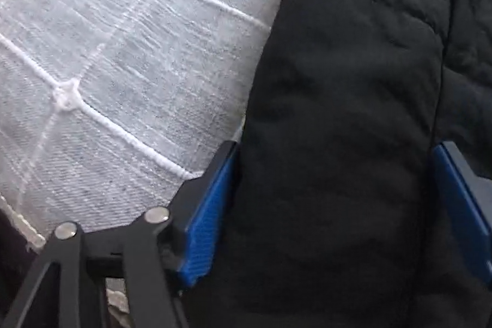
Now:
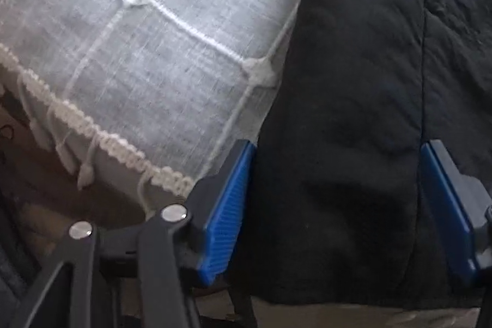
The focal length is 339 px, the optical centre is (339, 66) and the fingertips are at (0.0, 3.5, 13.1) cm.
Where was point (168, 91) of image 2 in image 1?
[107, 214]
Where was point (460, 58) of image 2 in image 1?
out of view
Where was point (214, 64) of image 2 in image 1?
[154, 181]
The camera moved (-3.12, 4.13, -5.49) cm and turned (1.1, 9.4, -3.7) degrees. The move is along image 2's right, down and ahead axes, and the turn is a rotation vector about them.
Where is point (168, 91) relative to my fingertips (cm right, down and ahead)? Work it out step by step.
Match in image 1: (107, 214)
Lens distortion: too large to triangulate
Estimated depth ≈ 13.7 cm
Right of the camera ≈ -7.6 cm
Down from the camera ≈ 1.1 cm
From the fingertips = (right, down, depth) − fingertips = (-7.6, 1.1, 13.7) − (0.0, 3.5, 13.1) = (-7.6, -2.4, 0.6) cm
Between the fingers? no
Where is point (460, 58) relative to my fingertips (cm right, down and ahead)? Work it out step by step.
Match in image 1: out of view, so can't triangulate
Estimated depth ≈ 21.0 cm
Right of the camera ≈ 7.9 cm
Down from the camera ≈ -0.5 cm
From the fingertips = (right, down, depth) − fingertips = (7.9, -0.5, 21.0) − (0.0, 3.5, 13.1) = (7.9, -4.0, 7.9) cm
Between the fingers? no
